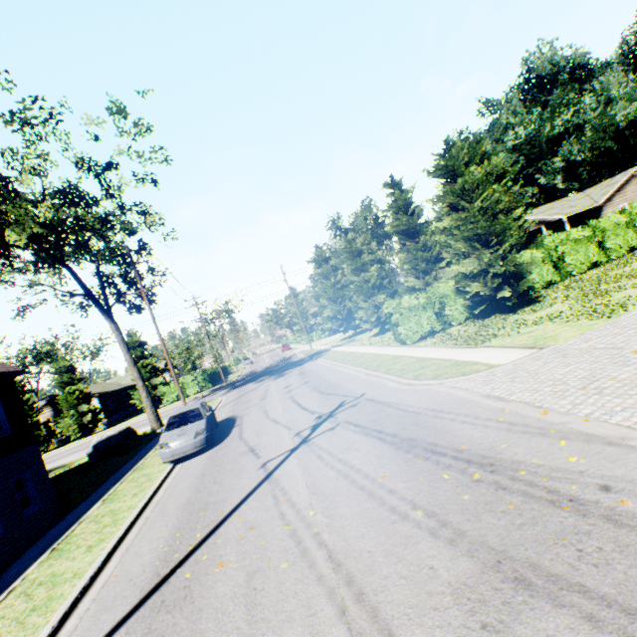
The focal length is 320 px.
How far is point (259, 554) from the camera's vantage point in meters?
5.04

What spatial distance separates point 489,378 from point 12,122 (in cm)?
2487

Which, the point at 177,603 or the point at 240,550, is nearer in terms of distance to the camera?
the point at 177,603

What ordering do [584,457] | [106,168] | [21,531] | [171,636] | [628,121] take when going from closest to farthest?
[171,636], [584,457], [21,531], [106,168], [628,121]

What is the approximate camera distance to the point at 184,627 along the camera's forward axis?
416 cm

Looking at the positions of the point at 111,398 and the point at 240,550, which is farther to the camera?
the point at 111,398

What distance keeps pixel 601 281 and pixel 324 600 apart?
19.9 meters

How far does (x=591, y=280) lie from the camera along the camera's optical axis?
17516mm

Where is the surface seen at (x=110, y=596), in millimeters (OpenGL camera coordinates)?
(-3540, -4746, -5434)

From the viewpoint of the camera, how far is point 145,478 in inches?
447

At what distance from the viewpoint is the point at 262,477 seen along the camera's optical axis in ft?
26.0

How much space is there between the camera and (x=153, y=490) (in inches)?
384

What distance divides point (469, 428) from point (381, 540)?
3159mm

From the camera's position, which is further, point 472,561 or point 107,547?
point 107,547

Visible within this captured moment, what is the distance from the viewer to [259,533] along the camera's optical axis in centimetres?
560

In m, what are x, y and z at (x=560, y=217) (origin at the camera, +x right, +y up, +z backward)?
(24.45, 10.19, -32.12)

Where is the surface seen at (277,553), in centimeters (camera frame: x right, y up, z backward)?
(-64, -362, -490)

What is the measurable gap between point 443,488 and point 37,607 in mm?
7491

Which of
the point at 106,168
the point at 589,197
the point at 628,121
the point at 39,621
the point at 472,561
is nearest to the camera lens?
the point at 472,561

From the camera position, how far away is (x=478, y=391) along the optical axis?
26.8ft

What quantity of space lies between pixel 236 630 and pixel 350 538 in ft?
5.73

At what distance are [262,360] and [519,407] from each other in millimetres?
60303

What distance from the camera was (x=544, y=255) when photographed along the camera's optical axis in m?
20.3
